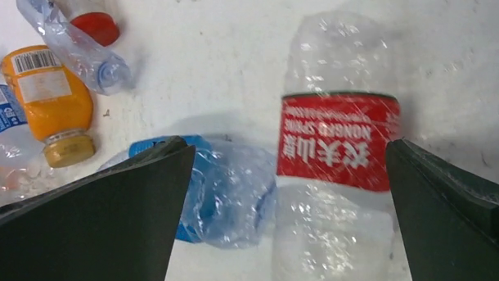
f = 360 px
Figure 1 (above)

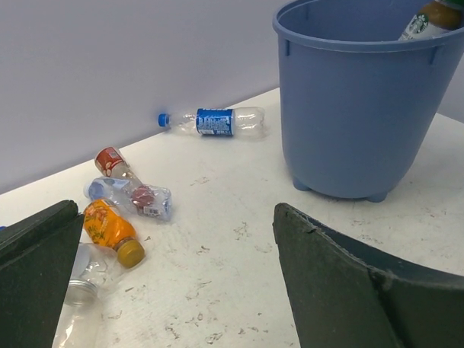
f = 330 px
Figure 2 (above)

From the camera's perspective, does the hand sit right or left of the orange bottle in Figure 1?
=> right
